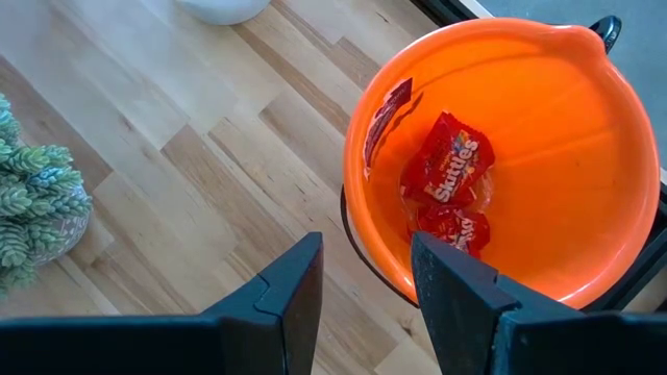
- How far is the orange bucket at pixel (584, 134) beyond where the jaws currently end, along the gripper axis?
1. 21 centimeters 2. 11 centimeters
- 2. 11 centimeters
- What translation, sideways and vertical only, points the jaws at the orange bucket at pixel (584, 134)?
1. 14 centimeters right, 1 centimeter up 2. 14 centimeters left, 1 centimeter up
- 1. 14 centimeters right, 1 centimeter up
